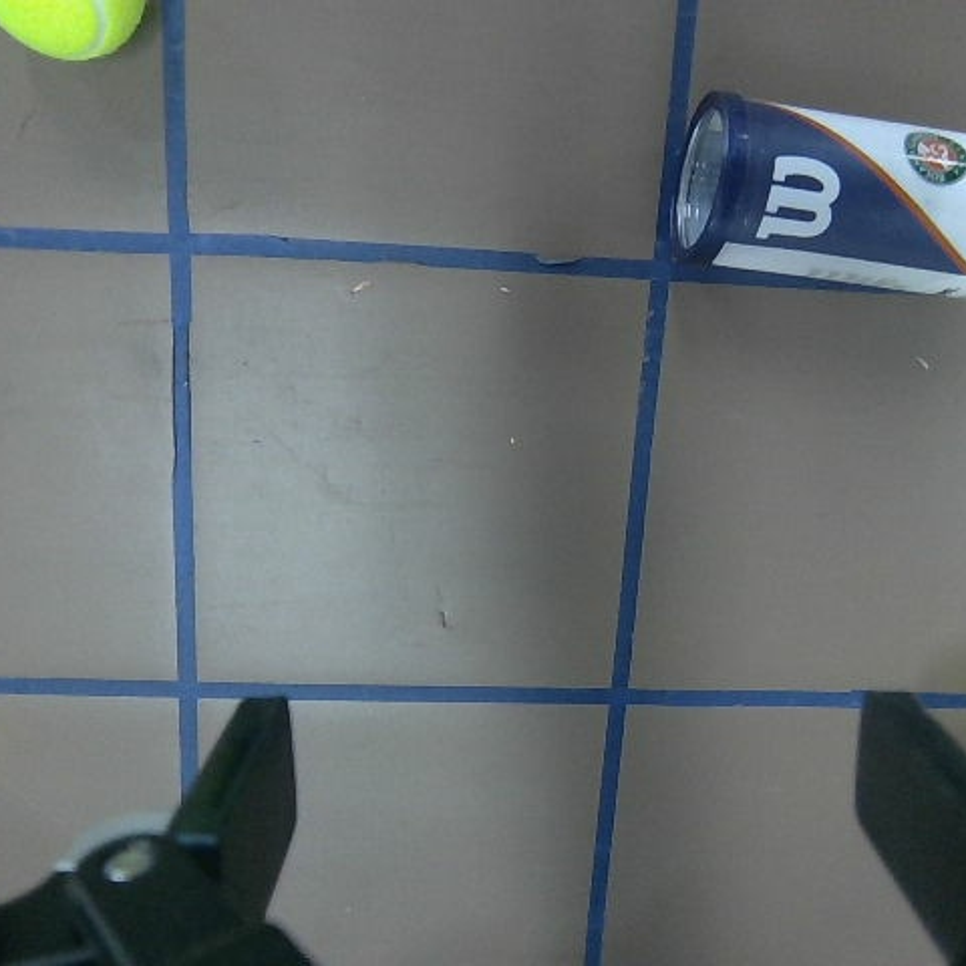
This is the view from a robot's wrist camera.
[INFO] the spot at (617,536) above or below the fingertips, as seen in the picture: above
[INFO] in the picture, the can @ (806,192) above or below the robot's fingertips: above
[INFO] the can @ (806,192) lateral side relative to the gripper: right
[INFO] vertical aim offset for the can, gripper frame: up by 109 mm
